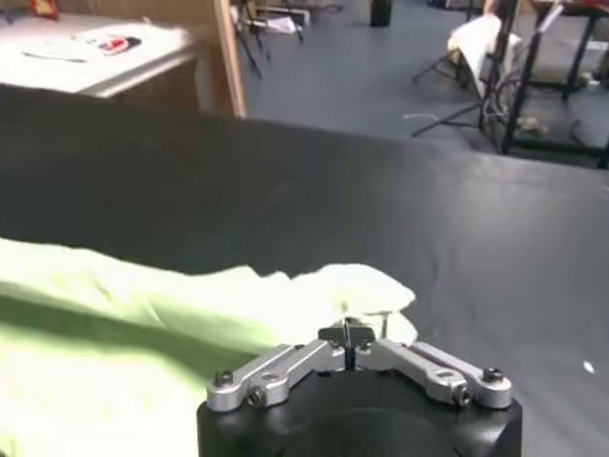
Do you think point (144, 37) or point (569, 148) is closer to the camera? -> point (144, 37)
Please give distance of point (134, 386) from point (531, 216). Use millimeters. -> ~404 millimetres
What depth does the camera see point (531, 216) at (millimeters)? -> ~424 millimetres
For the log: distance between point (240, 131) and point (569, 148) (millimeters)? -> ~2166 millimetres
